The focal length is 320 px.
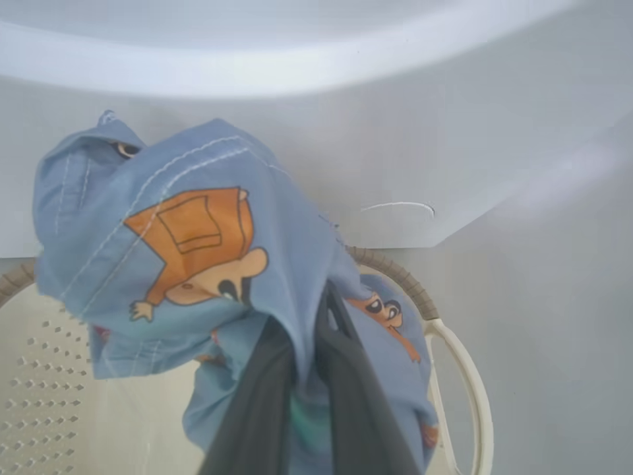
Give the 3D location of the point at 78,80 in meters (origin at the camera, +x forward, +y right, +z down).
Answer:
(0.145, -0.107, -0.070)

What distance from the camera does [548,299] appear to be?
0.47 meters

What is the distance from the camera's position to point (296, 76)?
164mm

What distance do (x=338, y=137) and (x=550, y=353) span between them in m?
0.44

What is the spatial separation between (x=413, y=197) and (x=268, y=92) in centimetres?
17.0

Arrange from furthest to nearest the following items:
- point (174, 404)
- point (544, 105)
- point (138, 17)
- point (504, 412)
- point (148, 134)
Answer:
point (504, 412) > point (174, 404) > point (544, 105) > point (148, 134) > point (138, 17)

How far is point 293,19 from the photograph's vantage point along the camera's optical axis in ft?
0.50

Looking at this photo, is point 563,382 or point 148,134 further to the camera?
point 563,382

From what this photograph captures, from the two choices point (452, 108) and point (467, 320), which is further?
point (467, 320)

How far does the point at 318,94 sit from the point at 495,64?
0.09 meters

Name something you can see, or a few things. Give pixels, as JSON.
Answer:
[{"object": "clothes", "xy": [187, 237]}]

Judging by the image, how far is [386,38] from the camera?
15.7cm

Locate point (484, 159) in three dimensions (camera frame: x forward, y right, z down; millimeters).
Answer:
(251, 129, -60)

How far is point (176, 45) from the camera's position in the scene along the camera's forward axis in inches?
5.97

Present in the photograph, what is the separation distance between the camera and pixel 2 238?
0.786 feet

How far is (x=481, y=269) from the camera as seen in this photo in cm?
46.4

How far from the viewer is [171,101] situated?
0.16 m

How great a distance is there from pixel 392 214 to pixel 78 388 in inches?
12.16
